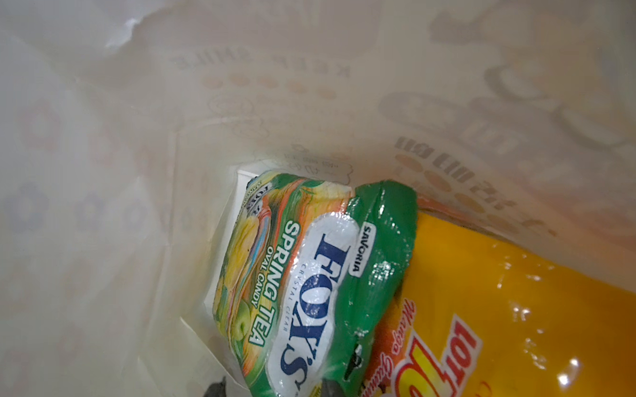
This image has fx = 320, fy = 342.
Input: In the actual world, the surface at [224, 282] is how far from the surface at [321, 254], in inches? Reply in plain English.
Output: The surface at [321, 254] lies at a distance from the surface at [224, 282] of about 3.8 inches.
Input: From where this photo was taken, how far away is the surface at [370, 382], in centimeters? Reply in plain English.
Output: The depth of the surface at [370, 382] is 15.6 centimeters.
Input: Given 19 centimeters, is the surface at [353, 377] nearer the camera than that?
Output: Yep.
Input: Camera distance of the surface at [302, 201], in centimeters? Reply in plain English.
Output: The surface at [302, 201] sits 18.8 centimeters from the camera.
